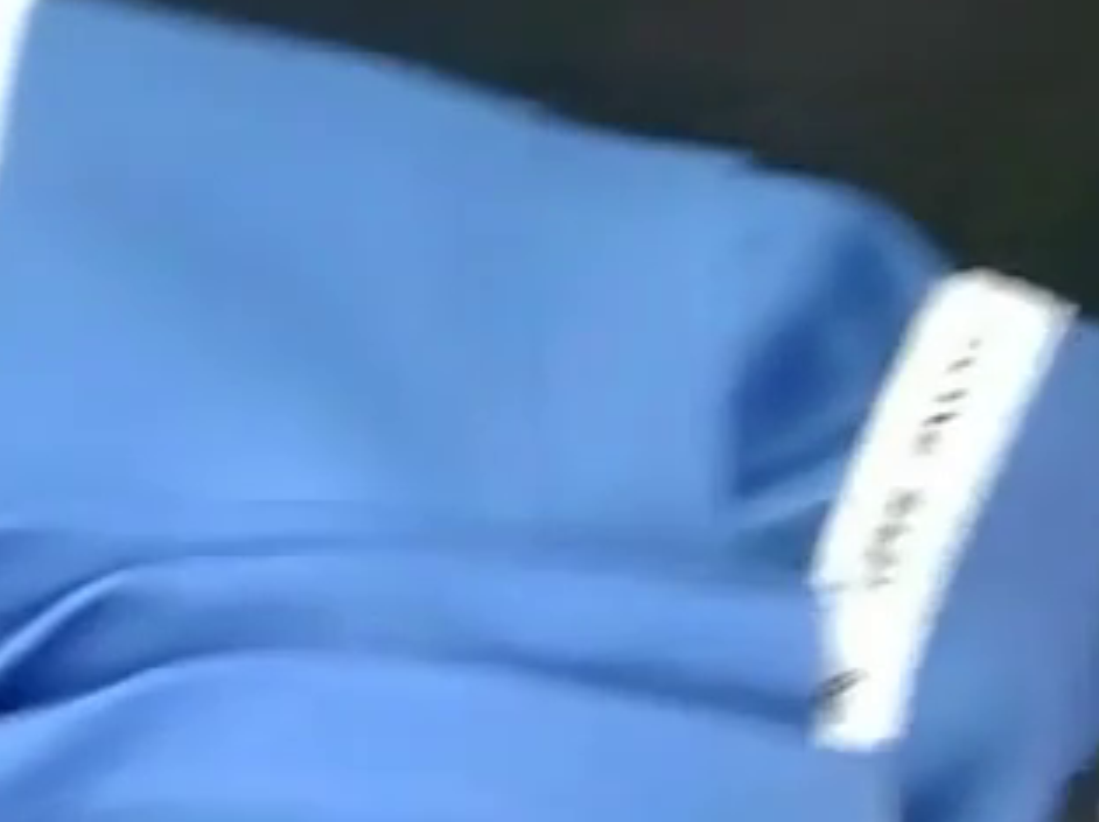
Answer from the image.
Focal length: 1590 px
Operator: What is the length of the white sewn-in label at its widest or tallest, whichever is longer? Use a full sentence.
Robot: The span of the white sewn-in label along its longest direction is 5.1 centimetres.
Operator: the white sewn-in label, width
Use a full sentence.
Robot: The real-world width of the white sewn-in label is close to 1.4 centimetres.
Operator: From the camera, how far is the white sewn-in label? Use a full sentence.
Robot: Measured from the camera, the white sewn-in label is 16.3 centimetres away.
